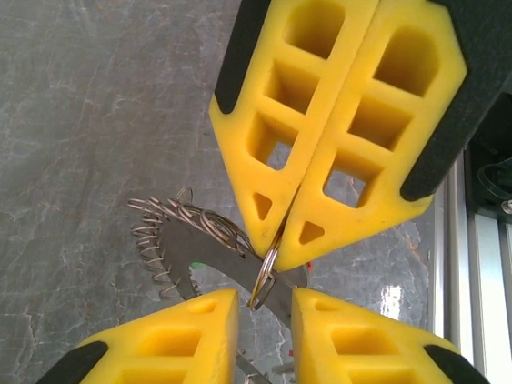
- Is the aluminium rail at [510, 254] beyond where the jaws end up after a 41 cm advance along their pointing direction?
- no
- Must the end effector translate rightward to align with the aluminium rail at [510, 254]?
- yes
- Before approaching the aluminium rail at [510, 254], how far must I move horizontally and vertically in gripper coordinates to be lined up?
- right: 22.2 cm; down: 13.3 cm
